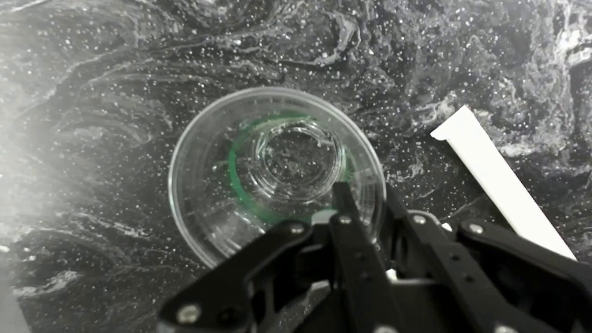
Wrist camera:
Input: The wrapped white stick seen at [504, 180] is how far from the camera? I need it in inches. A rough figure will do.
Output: 8 inches
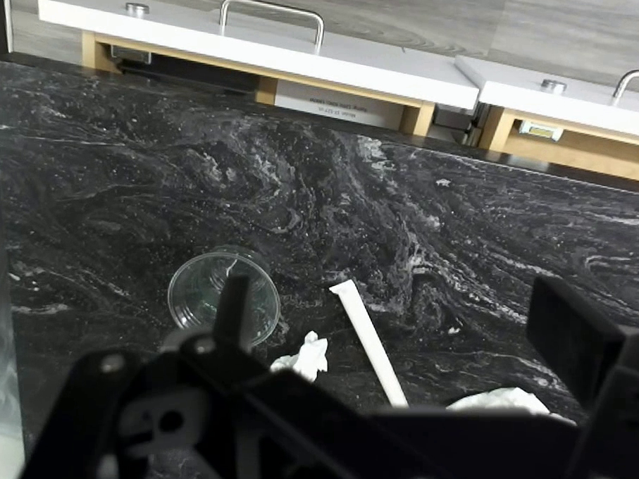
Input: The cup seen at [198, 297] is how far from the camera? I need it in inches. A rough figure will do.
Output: 21 inches
